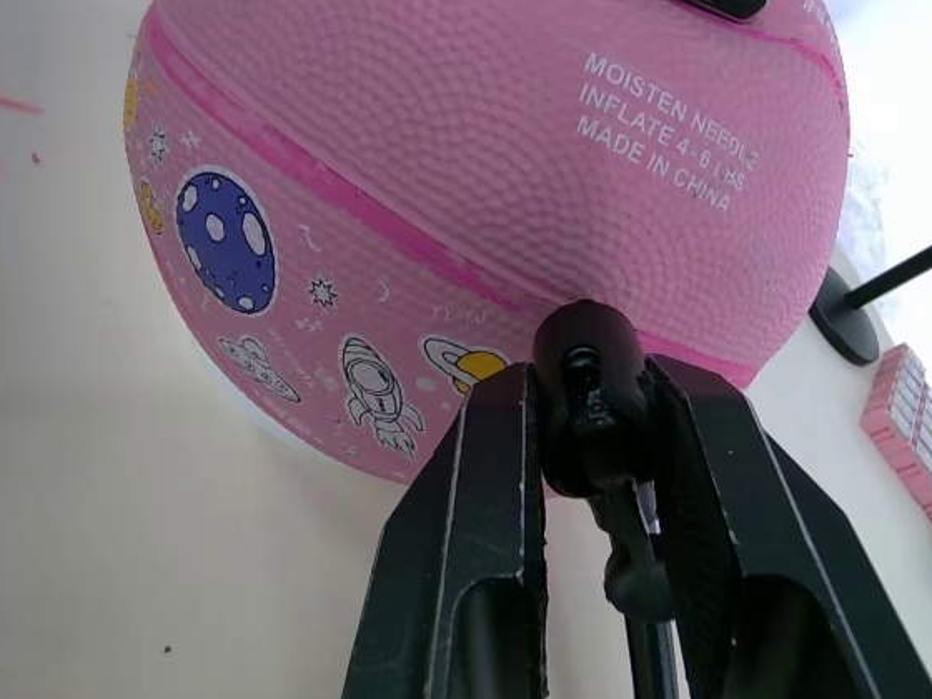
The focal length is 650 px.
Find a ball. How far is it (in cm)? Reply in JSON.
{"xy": [400, 152], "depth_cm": 10.2}
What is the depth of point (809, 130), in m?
0.13
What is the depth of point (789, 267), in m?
0.13
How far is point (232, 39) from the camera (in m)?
0.11
